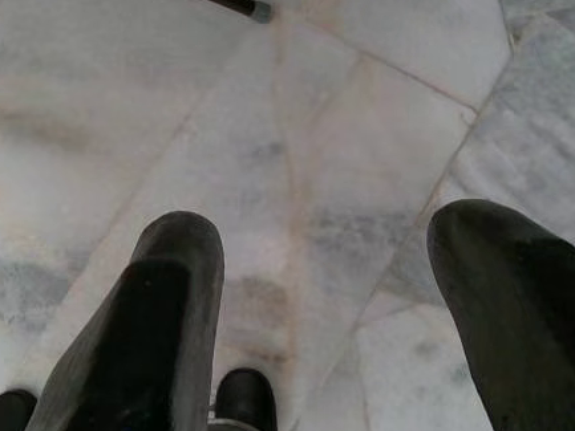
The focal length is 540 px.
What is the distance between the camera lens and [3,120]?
2.245 ft

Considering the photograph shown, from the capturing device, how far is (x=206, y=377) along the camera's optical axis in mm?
75

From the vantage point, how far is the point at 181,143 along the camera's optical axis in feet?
2.225

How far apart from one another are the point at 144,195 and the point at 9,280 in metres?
0.197

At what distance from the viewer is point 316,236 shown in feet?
2.167

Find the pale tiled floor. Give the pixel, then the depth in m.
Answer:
(234, 122), 0.682 m

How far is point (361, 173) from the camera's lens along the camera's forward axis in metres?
0.673

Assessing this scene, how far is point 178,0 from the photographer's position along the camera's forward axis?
709 mm

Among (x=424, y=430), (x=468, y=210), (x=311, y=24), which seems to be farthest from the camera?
(x=311, y=24)

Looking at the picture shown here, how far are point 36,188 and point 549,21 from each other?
70.0 cm

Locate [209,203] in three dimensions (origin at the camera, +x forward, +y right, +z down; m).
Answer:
(0.666, -0.098, -0.015)

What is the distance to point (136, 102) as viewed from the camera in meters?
0.687

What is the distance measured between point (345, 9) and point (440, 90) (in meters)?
0.163

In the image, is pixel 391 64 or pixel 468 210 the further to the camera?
pixel 391 64

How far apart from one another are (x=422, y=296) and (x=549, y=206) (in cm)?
19.5

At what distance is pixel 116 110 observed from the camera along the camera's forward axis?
685 millimetres

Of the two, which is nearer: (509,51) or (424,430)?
(424,430)

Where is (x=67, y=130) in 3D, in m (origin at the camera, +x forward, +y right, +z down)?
(0.681, -0.286, -0.110)
